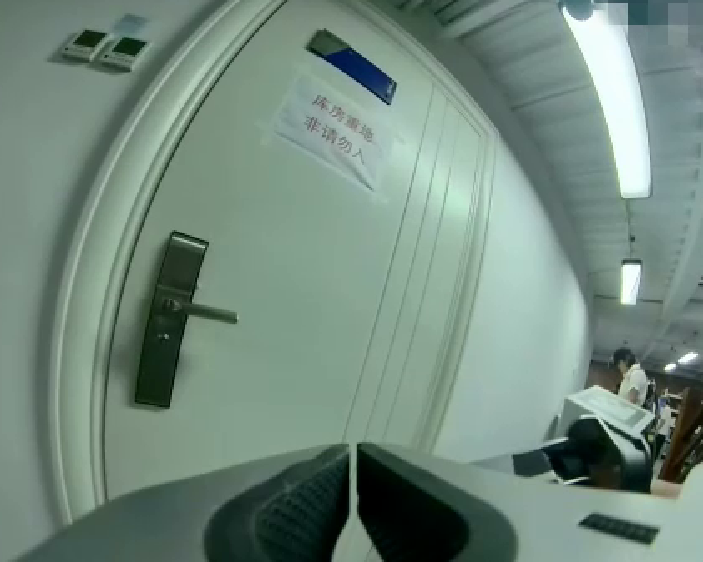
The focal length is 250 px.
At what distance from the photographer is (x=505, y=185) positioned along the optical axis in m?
1.11

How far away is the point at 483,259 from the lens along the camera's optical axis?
92.5 centimetres

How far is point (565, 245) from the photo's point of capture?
179.3cm

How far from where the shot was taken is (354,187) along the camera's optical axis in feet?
2.08

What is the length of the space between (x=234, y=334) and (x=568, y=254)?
2.60 meters

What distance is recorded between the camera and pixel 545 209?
1472mm

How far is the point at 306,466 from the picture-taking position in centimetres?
7.3

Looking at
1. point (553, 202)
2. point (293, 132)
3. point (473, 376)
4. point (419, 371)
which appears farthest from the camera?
point (553, 202)

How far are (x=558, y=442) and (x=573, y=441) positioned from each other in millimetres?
13

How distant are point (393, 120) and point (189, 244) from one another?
2.156 feet

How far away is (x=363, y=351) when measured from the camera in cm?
64.1

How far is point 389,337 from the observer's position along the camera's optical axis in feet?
2.27

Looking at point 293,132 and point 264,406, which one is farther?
point 293,132

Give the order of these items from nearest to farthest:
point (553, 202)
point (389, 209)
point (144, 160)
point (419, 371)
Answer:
point (144, 160)
point (389, 209)
point (419, 371)
point (553, 202)

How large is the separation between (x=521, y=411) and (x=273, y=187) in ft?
5.98

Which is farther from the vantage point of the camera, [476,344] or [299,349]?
[476,344]

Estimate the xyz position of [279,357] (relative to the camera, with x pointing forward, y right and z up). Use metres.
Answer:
(0.519, -0.158, -0.165)

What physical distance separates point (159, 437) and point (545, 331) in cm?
206.5

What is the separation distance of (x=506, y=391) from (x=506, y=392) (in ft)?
0.04

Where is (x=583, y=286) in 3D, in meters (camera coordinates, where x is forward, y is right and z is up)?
(2.393, 2.751, 0.044)

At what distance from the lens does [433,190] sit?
0.80m

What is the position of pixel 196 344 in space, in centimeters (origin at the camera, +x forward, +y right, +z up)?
(43.0, -30.1, -11.5)
